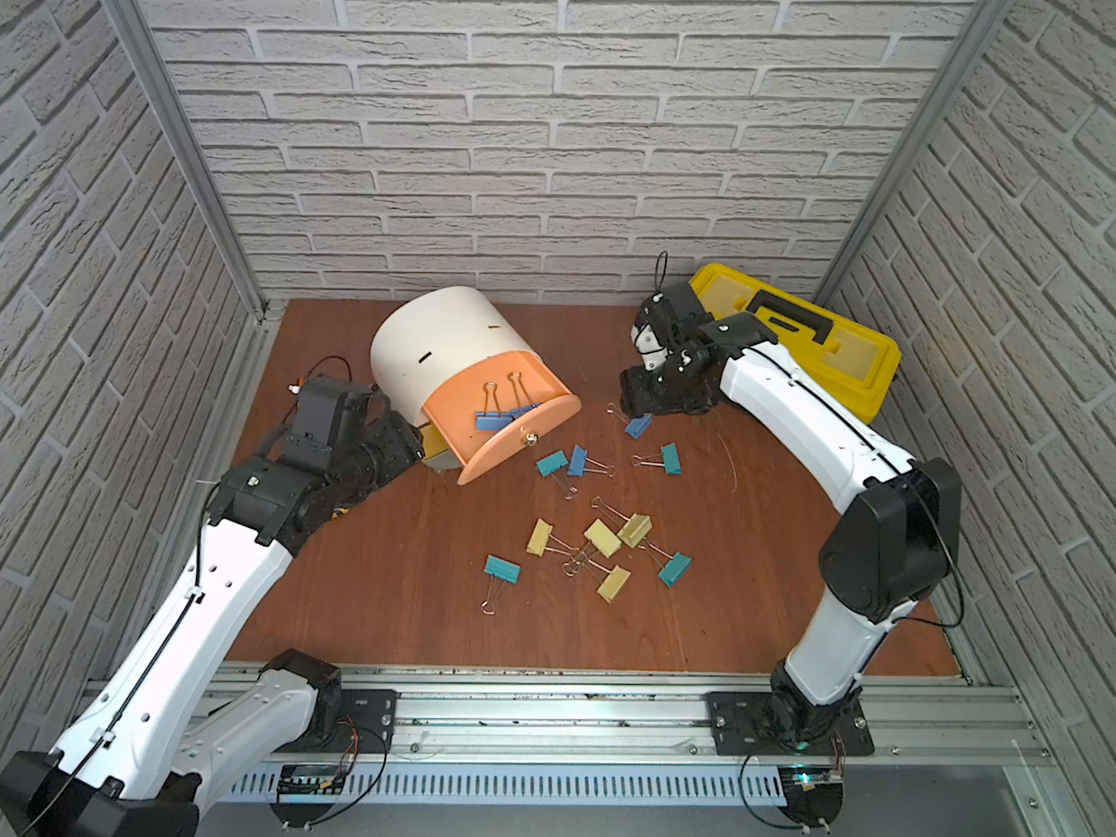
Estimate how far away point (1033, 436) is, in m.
0.750
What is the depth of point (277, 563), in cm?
47.3
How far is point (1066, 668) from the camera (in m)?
0.714
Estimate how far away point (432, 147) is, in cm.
99.7
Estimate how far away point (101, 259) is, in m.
0.786
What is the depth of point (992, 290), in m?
0.815
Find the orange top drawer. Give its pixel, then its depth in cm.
(454, 412), 84.3 cm
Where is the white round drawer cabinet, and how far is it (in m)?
(437, 333), 0.903 m
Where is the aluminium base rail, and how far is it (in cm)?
(556, 717), 77.3 cm
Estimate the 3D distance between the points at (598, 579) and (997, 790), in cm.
53.9
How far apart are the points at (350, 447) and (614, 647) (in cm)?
50.6
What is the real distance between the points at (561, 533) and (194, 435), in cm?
66.4
